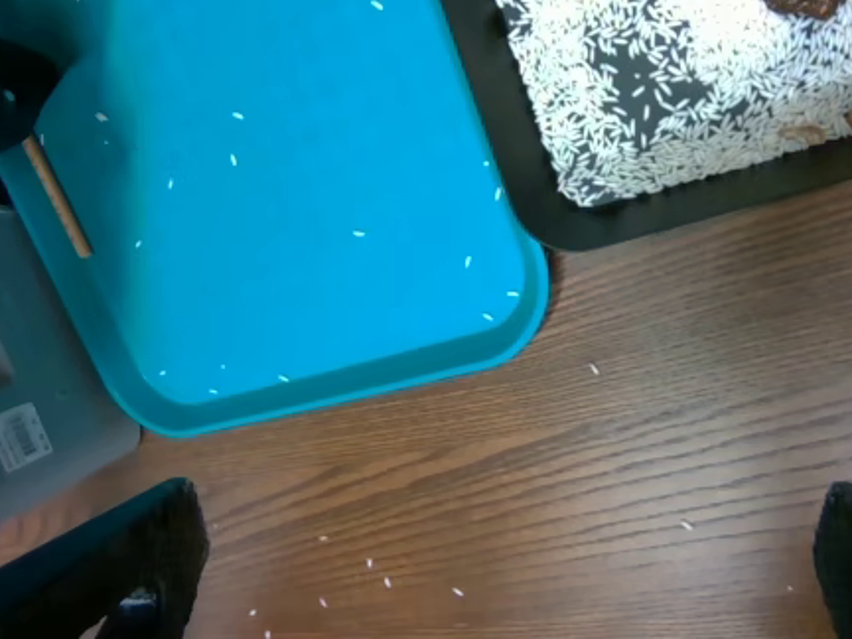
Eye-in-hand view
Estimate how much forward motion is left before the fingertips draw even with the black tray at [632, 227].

Around 18.4 centimeters forward.

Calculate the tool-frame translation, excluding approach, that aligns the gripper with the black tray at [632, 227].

Move the gripper 5.1 centimeters to the right and 2.0 centimeters down.

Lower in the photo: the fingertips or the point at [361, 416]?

The fingertips are lower in the photo.

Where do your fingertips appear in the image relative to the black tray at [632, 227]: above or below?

In the image, the fingertips are below the black tray at [632, 227].

